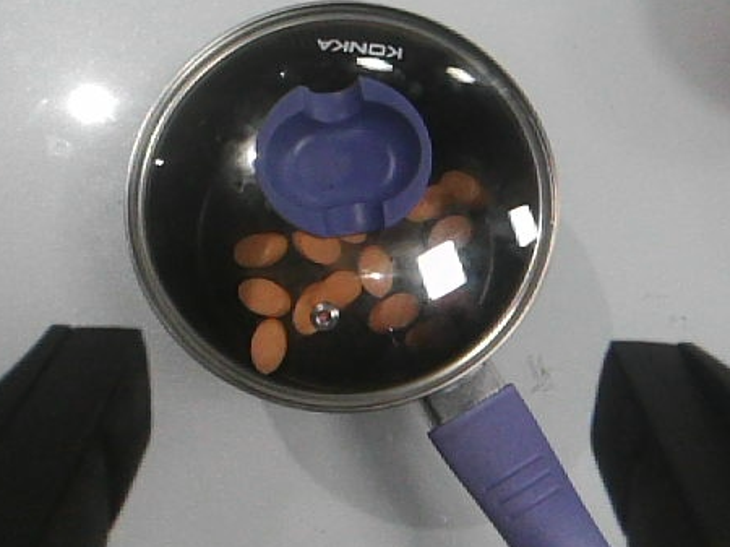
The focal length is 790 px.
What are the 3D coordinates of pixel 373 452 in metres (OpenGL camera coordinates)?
(0.004, -0.083, -0.380)

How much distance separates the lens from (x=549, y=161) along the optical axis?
1.031 ft

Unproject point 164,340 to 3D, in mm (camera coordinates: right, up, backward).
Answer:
(-97, -32, -390)

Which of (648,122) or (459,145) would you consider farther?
(648,122)

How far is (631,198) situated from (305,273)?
18.6 centimetres

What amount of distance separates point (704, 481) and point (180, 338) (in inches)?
9.52

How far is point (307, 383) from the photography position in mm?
302

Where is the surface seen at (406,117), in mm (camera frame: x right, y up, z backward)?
(14, 53, -270)

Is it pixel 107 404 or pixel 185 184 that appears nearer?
pixel 107 404

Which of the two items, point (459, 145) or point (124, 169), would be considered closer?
point (459, 145)

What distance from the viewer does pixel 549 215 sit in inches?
12.31

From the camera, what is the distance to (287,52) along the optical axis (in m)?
0.324

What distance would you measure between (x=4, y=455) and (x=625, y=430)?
0.070m

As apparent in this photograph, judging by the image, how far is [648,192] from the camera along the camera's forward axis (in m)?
0.403

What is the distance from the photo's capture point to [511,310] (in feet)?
1.008

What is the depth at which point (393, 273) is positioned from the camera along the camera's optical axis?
310mm

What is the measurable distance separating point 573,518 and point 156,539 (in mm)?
193

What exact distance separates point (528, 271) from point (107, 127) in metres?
0.232

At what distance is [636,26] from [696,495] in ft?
1.271

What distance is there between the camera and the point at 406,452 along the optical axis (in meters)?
0.380

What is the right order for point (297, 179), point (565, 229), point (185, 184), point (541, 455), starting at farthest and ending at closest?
point (565, 229)
point (185, 184)
point (541, 455)
point (297, 179)

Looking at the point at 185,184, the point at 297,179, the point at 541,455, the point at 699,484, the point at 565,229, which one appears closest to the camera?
the point at 699,484

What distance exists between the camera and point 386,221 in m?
0.266
